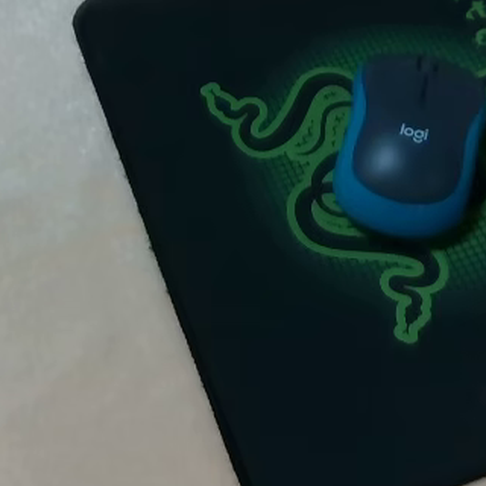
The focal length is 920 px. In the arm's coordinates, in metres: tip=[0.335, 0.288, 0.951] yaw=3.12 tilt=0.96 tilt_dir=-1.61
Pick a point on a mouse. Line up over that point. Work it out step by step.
Mouse: at (413, 143)
Where the gripper would land: below the picture
Offset right in the picture ≈ 0.099 m
Offset up in the picture ≈ 0.180 m
Picture right, in the arm's axes = (cos(yaw), sin(yaw)) = (cos(3.12), sin(3.12)) = (-1.000, 0.022)
Picture up, in the arm's axes = (-sin(yaw), cos(yaw)) = (-0.022, -1.000)
Move = offset right * picture right + offset up * picture up = 0.099 * (-1.000, 0.022) + 0.180 * (-0.022, -1.000) = (-0.103, -0.178) m
Goal = tip + move = (0.335, 0.288) + (-0.103, -0.178) = (0.232, 0.110) m
Distance to move = sqrt((-0.103)^2 + (-0.178)^2) = 0.206 m
Already lined up (within 0.02 m)? 0.206 >= 0.02, so no
